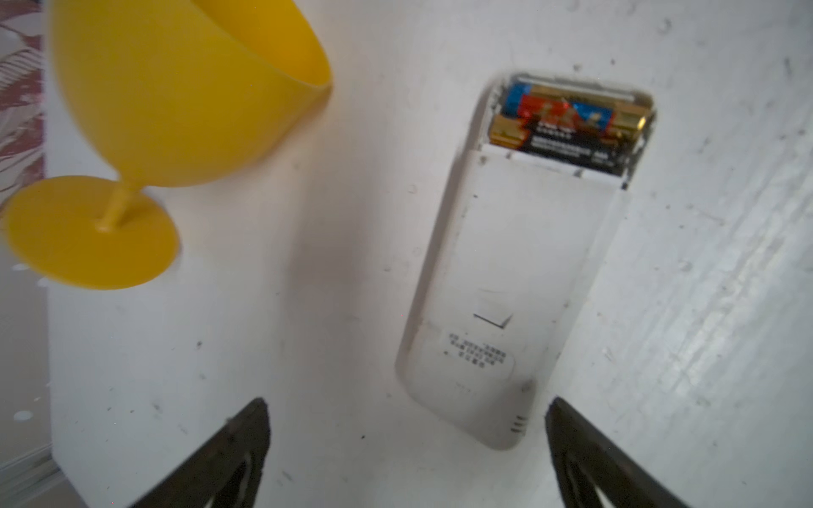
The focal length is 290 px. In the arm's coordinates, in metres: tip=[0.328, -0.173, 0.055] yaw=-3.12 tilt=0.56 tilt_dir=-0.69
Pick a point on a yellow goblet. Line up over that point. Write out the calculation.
Yellow goblet: pixel (187, 81)
Spot straight below the gripper: (432, 368)
Gap right in the image: about -0.065 m
Gap up in the image: about 0.100 m
Image right, in the arm's axes = (cos(yaw), sin(yaw)) = (cos(-3.12), sin(-3.12)) = (-1.000, -0.022)
Image up, in the arm's axes = (-sin(yaw), cos(yaw)) = (0.022, -1.000)
Move = gap right * image right + gap up * image up = -0.065 * (-1.000, -0.022) + 0.100 * (0.022, -1.000) = (0.067, -0.099) m
Target = tip + move = (0.328, -0.173) + (0.067, -0.099) = (0.395, -0.272) m
Distance to move = sqrt(0.067^2 + (-0.099)^2) = 0.120 m
Lined up before moving (within 0.02 m)? 0.120 >= 0.02, so no
